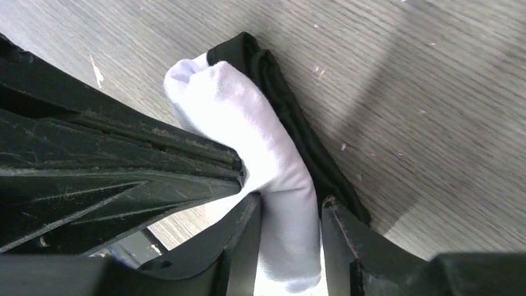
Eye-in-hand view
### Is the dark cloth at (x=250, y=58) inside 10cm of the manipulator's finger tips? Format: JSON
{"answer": true}

